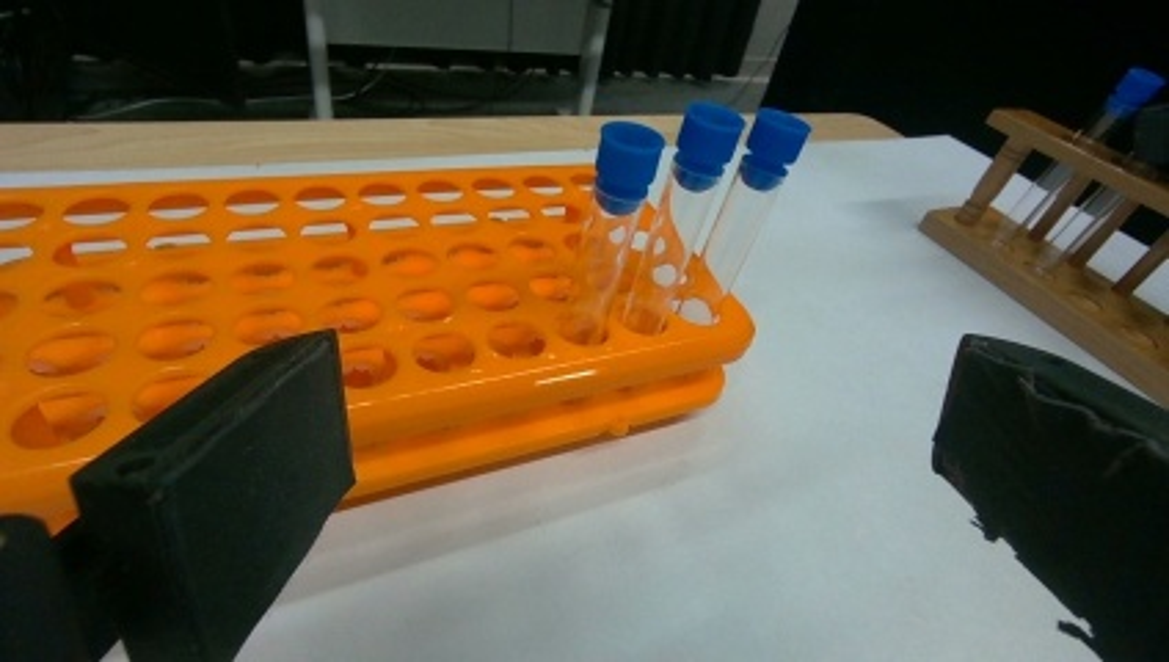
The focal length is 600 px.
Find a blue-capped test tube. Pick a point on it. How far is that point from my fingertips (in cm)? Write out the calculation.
Where the fingertips would meet: at (639, 366), depth ≈ 11.2 cm
Blue-capped test tube: at (712, 122), depth ≈ 15.3 cm
Forward = object depth - fingertip depth = 15.3 - 11.2 = 4.1 cm
Right of the fingertips ≈ 2.3 cm
Down from the fingertips ≈ -6.0 cm
Straight-line distance = sqrt(forward^2 + right^2 + down^2) = sqrt(4.1^2 + 2.3^2 + (-6.0)^2) = 7.6 cm
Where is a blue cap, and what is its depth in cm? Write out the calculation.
Pixel: (629, 142)
Opposite edges: (617, 214), (635, 125)
Apparent size = sqrt((635 - 617)^2 + (214 - 125)^2) = 91 px
Actual size ≈ 2.2 cm
Distance from the camera = focal length * actual size / apparent size = 600 * 2.2 / 91 = 14.5 cm
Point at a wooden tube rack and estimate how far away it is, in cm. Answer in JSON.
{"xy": [1090, 304], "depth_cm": 34.4}
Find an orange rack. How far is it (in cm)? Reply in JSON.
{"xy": [164, 274], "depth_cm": 17.8}
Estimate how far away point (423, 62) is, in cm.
199.0
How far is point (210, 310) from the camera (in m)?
0.170
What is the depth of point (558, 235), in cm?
23.2
